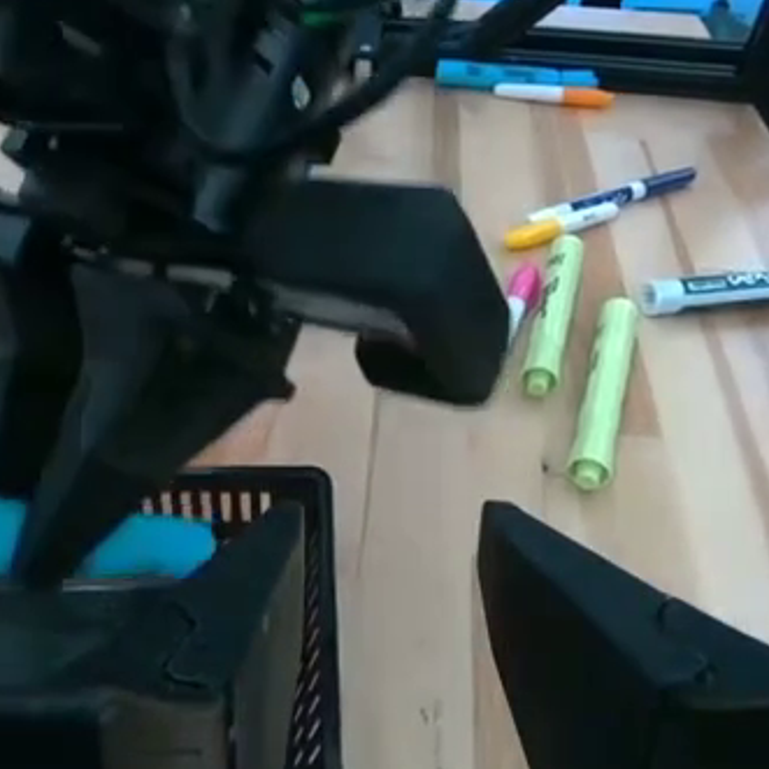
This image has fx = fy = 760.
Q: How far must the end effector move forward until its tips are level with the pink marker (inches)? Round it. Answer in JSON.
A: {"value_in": 12}
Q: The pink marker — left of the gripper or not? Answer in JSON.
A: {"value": false}
